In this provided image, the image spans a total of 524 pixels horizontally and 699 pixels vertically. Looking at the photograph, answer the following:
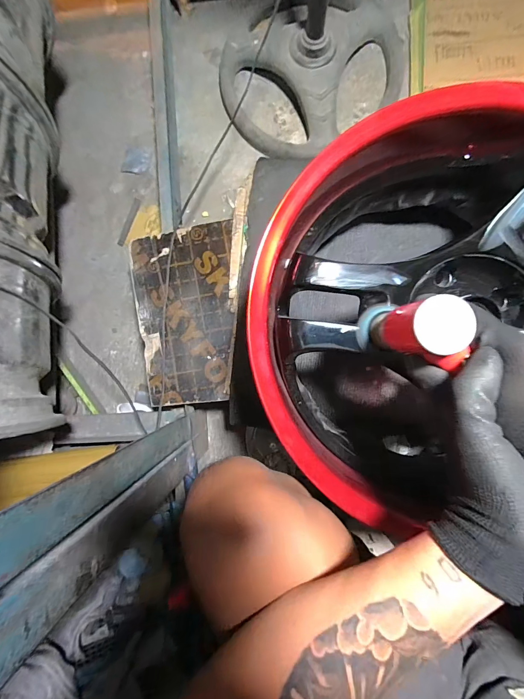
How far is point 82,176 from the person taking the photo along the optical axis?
0.782 m

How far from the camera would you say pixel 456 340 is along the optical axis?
22.0cm

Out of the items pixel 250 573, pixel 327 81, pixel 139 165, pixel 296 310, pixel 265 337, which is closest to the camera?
pixel 250 573

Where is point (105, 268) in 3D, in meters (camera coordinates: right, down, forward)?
(-0.376, -0.195, 0.781)

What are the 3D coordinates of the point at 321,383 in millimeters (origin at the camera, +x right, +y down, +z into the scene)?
(100, 57, 543)

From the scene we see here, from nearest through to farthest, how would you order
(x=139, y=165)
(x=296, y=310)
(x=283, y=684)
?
1. (x=283, y=684)
2. (x=296, y=310)
3. (x=139, y=165)

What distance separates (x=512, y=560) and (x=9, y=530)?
0.968ft

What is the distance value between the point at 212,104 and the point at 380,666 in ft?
3.323

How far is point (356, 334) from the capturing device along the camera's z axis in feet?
1.055

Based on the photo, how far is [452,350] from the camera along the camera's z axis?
8.69 inches

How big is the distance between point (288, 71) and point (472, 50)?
445 mm

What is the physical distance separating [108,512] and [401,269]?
370 mm

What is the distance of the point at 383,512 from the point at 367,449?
21.1 centimetres

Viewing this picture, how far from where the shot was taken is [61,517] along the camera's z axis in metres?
0.242

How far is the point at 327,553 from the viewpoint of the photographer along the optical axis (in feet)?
0.862

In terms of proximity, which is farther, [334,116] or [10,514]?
[334,116]

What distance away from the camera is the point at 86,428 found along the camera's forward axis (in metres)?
0.640

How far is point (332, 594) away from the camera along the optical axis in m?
0.220

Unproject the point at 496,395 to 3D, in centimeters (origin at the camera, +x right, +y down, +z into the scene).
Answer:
(14.7, 2.9, 20.4)

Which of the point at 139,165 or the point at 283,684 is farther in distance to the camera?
the point at 139,165

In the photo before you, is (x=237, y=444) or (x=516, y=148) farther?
(x=237, y=444)

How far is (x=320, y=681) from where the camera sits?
19.5 cm

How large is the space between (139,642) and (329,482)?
19.25 inches
